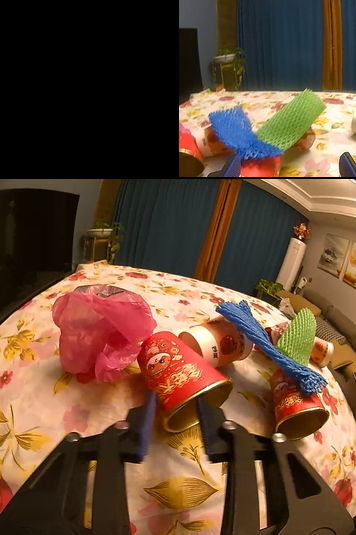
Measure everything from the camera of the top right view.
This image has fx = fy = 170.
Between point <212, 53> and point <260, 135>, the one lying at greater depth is point <212, 53>.
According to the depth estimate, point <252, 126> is 422 mm from the camera.
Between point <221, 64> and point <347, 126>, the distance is 2005 mm.
